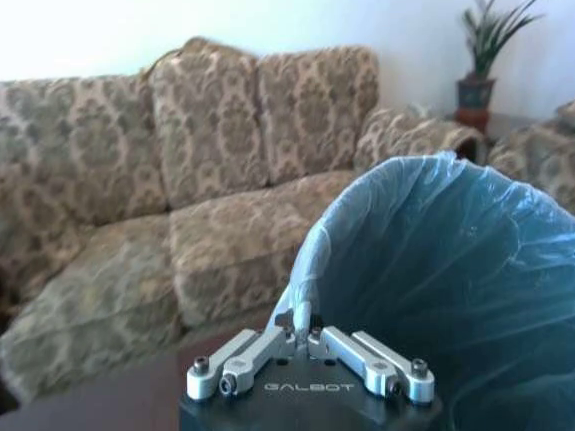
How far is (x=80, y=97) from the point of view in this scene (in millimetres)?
1461

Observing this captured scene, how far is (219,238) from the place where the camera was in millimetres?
1277

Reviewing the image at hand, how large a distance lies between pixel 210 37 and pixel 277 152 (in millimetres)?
645

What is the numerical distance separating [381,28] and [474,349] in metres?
2.297

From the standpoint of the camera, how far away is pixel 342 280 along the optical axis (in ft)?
0.793

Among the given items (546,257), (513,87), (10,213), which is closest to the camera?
(546,257)

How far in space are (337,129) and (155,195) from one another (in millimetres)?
1032

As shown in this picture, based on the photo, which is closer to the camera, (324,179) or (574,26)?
(324,179)

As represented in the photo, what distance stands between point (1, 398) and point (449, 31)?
2.962 m

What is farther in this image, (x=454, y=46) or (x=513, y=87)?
(x=513, y=87)

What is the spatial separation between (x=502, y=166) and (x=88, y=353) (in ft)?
5.358

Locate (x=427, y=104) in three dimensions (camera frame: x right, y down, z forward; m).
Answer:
(1.077, -0.643, 2.517)

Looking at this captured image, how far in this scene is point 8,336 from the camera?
100.2 cm

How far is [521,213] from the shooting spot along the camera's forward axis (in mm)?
236

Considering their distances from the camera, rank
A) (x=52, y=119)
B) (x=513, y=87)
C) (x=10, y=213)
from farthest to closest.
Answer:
(x=513, y=87)
(x=52, y=119)
(x=10, y=213)

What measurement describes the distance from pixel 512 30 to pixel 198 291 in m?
2.420

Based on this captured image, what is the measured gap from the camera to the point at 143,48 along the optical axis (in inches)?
69.16

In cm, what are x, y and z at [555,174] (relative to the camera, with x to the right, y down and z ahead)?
(105.4, -12.1, 129.1)

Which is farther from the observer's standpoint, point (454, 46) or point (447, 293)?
point (454, 46)

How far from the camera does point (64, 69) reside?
1.647 m

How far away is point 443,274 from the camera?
257mm

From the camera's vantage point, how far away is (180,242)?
1312mm

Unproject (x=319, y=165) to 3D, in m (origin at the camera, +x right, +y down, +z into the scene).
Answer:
(0.182, -0.217, 1.875)
